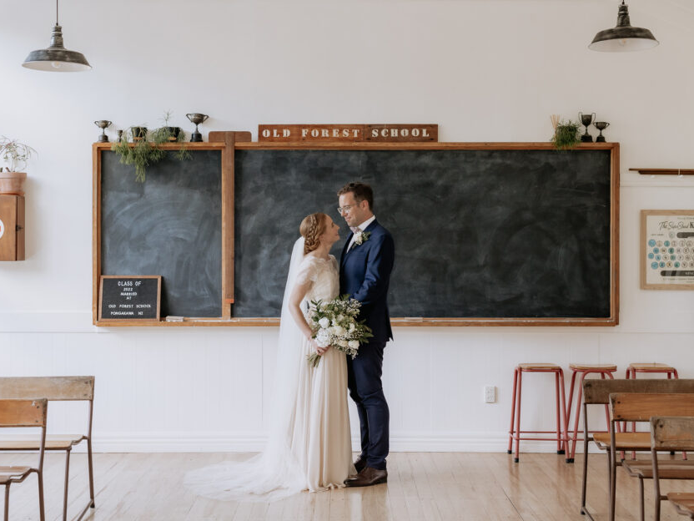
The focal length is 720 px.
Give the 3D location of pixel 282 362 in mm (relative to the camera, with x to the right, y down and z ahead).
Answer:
(-410, 647, 4548)

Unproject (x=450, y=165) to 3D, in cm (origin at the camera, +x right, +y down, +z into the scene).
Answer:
(77, -71, 542)

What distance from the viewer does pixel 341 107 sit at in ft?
17.8

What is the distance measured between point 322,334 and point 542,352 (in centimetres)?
200

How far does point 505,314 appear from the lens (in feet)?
17.8

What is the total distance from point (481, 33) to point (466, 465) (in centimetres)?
317

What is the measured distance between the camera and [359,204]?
14.9 ft

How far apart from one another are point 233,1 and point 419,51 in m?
1.45

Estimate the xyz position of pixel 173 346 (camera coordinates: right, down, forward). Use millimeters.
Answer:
(-1310, 647, 5418)

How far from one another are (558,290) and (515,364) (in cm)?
64

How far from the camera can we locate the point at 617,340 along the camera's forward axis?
544cm

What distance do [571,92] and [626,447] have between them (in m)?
2.76

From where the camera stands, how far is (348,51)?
213 inches

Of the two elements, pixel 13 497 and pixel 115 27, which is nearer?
pixel 13 497

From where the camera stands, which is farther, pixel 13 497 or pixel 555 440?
pixel 555 440

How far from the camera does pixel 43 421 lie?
10.9ft

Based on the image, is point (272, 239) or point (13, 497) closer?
point (13, 497)

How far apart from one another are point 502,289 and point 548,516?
1.85 meters

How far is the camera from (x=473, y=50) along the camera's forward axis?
5.43m

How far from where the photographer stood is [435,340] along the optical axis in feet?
17.9

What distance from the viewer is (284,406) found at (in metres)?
4.44
